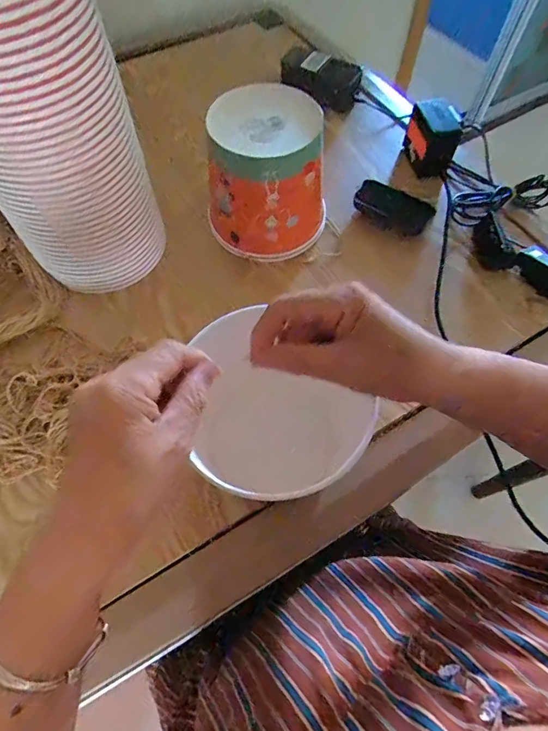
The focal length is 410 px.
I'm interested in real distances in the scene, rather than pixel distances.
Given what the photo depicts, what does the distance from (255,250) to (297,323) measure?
0.307 m

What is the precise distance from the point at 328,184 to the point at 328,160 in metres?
0.037

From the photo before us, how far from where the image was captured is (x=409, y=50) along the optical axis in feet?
4.235

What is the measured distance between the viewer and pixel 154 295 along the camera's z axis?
519mm

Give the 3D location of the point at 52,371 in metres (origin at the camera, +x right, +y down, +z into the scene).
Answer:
(-0.244, 0.007, 0.455)

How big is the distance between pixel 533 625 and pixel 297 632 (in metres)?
0.181

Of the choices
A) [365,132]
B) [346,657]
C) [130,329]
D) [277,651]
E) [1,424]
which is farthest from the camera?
[365,132]

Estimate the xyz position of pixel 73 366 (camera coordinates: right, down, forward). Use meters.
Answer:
(-0.224, 0.001, 0.461)

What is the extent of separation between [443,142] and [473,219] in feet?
0.409

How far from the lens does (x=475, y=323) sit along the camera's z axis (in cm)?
53.9

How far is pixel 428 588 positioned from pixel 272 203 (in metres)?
0.415

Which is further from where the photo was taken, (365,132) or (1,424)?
(365,132)

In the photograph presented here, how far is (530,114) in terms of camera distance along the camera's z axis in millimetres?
1609

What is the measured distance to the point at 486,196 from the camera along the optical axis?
0.589 meters

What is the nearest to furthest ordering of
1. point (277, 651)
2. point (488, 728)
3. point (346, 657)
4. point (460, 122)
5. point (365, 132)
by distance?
point (488, 728) → point (346, 657) → point (277, 651) → point (460, 122) → point (365, 132)

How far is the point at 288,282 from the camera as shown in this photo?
1.794ft

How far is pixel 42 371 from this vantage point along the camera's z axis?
1.491 ft

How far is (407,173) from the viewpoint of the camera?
621 mm

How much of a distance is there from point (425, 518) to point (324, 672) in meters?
0.793

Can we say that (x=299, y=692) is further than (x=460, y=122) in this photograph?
No

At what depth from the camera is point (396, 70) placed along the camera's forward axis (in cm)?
143.0

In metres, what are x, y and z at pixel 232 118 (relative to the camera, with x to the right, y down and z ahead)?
(-0.046, -0.275, 0.459)

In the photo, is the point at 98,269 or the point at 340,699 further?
the point at 98,269
